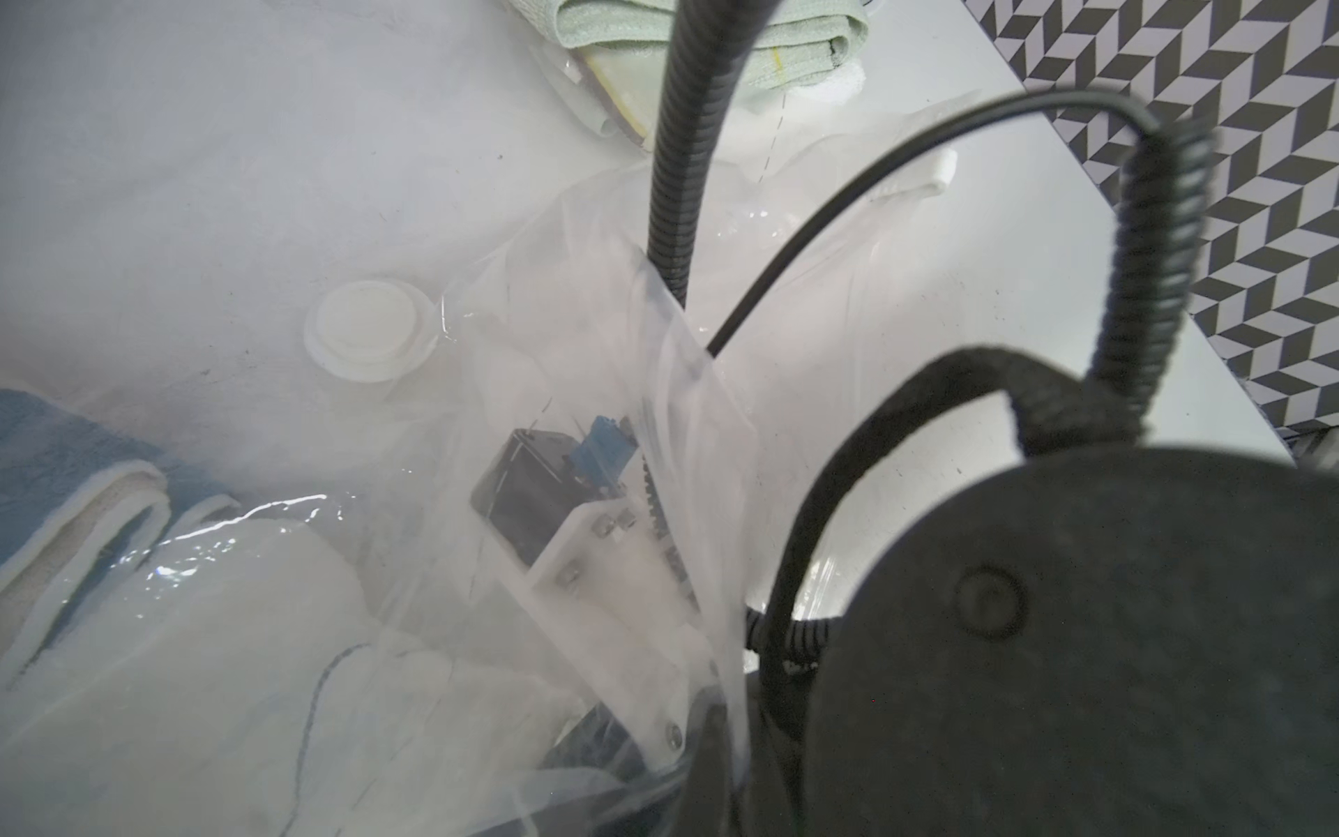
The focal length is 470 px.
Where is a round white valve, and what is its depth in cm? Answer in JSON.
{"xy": [370, 330], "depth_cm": 23.1}
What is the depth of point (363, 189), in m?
0.25
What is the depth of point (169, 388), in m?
0.21
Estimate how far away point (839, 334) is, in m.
0.29
